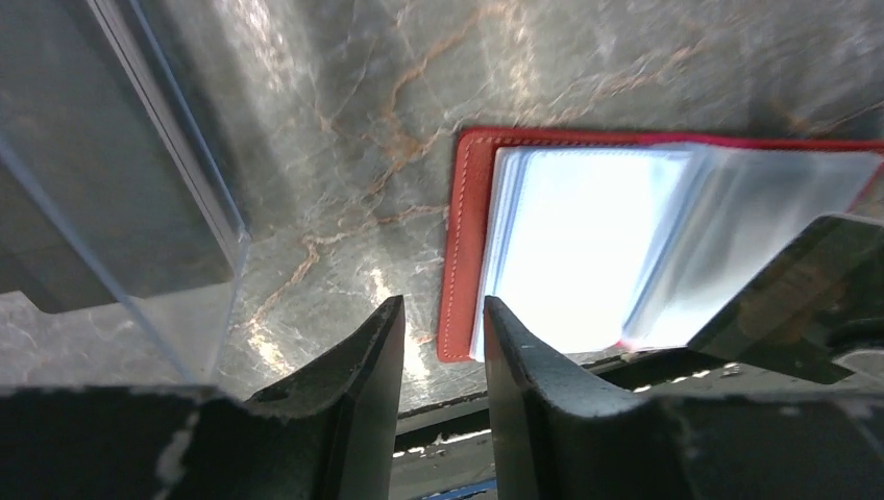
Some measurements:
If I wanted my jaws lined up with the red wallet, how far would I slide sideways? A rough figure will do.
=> 1 centimetre to the right
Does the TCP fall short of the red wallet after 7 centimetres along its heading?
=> no
